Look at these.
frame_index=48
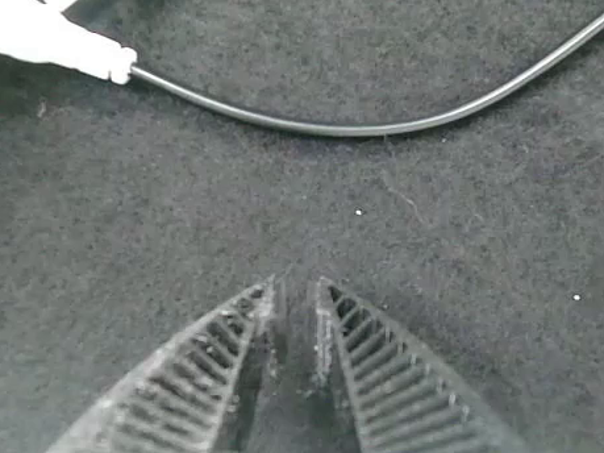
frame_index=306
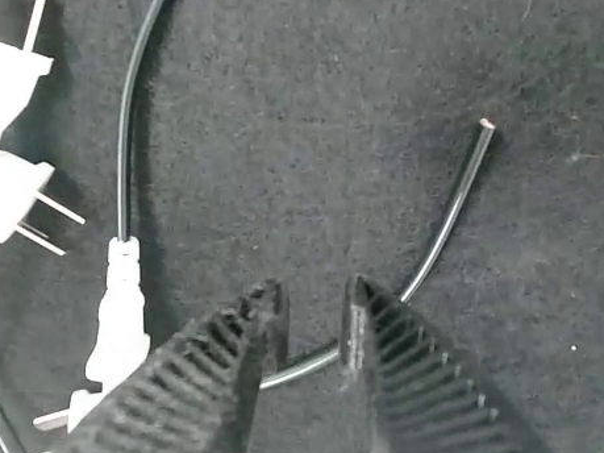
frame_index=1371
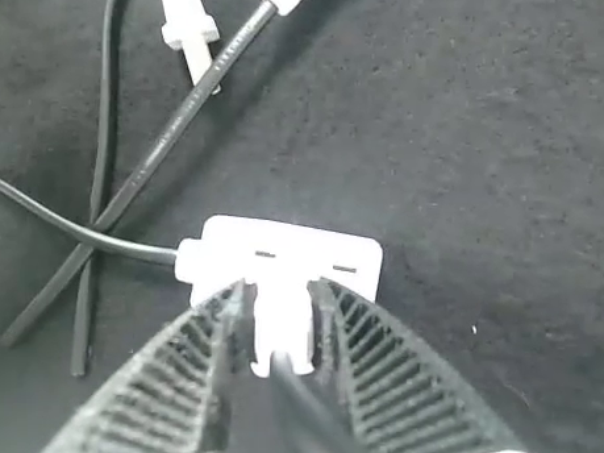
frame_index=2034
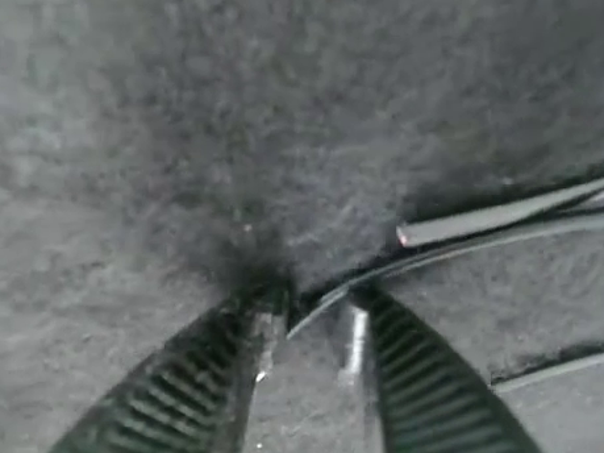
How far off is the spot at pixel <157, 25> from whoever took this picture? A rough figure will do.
69 mm

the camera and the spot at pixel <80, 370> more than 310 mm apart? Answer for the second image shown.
no

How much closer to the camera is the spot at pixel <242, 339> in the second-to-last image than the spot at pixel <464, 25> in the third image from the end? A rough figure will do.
28 mm

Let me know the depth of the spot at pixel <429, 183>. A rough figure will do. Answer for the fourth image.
95 mm

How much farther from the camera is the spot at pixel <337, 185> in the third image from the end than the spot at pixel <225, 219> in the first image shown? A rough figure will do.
27 mm

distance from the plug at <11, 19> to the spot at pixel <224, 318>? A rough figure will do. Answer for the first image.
74 mm

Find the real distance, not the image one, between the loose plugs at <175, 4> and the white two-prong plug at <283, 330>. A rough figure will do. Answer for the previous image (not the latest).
111 mm

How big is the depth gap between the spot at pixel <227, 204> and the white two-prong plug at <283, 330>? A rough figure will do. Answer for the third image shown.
62 mm

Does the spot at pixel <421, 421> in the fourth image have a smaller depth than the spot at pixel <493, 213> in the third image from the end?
yes

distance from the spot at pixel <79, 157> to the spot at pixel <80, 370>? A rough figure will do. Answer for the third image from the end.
71 mm

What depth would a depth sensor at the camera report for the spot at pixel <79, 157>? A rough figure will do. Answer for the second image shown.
170 mm

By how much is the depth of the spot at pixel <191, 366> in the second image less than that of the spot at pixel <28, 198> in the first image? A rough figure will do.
32 mm

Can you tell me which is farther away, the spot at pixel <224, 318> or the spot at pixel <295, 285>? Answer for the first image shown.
the spot at pixel <295, 285>

